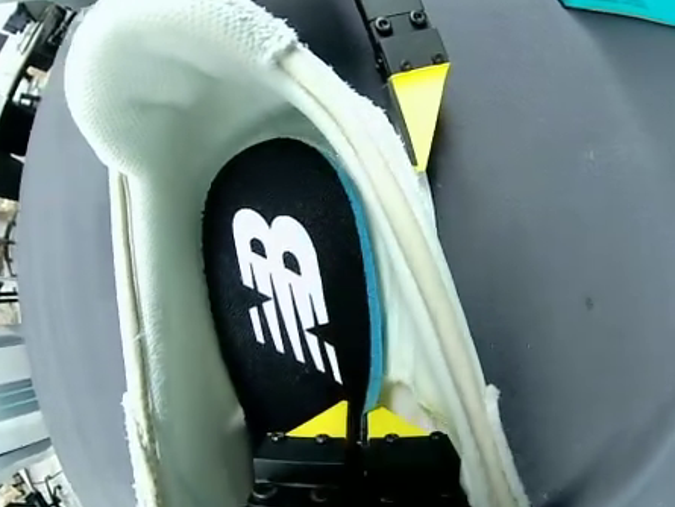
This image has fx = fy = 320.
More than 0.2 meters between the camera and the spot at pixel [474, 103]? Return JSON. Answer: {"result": false}
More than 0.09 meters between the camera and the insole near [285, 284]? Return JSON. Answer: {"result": true}
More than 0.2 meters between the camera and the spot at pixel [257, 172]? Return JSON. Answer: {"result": false}
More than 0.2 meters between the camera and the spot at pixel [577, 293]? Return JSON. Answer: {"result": false}
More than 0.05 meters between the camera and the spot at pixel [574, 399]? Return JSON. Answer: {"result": true}
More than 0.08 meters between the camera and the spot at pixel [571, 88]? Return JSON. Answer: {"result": true}
